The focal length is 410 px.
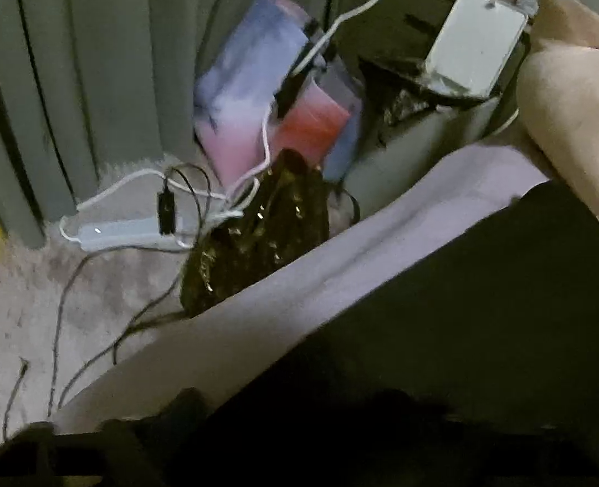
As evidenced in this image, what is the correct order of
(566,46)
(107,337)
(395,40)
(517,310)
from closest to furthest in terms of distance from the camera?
(517,310) < (566,46) < (107,337) < (395,40)

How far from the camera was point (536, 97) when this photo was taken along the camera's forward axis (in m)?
0.29

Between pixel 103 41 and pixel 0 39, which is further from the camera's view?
pixel 103 41

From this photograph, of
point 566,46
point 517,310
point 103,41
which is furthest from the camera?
point 103,41

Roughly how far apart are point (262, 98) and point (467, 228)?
24.49 inches

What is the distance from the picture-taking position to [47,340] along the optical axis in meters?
0.62

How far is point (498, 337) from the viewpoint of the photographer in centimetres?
15.9

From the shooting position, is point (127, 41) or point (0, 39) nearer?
point (0, 39)

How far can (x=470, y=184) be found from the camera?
0.27 m

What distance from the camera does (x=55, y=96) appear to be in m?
0.52

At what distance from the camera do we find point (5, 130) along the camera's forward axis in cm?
49.3

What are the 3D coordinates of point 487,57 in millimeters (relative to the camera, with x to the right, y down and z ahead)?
(338, -352, 645)

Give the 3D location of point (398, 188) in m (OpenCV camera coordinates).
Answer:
(0.171, -0.098, 0.703)

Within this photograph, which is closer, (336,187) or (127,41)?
(127,41)

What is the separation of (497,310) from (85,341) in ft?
2.19

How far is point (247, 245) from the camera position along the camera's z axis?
56.6 centimetres

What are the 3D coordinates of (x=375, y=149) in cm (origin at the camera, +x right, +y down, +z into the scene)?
(12.7, -16.0, 67.3)

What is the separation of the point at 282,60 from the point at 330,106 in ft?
0.62

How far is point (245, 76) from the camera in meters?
0.77

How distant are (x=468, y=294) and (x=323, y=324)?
70mm

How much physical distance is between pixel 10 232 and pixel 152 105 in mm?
415

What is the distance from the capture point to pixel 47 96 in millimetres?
515

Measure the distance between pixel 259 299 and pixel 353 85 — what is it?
21.37 inches
